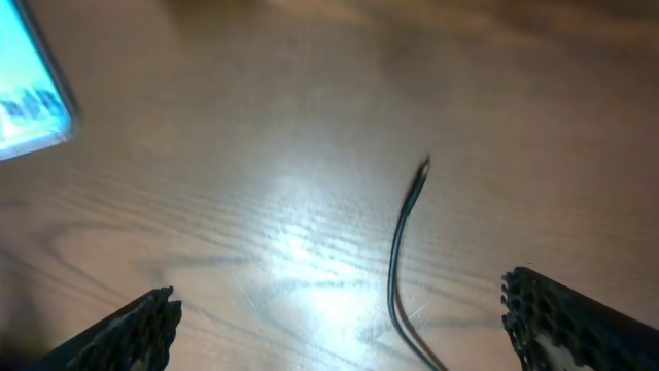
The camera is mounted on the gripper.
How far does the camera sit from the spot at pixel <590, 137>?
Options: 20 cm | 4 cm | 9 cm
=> 20 cm
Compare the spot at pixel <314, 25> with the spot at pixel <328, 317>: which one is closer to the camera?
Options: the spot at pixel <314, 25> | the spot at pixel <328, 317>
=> the spot at pixel <314, 25>
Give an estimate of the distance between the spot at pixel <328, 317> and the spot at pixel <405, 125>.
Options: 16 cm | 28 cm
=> 16 cm
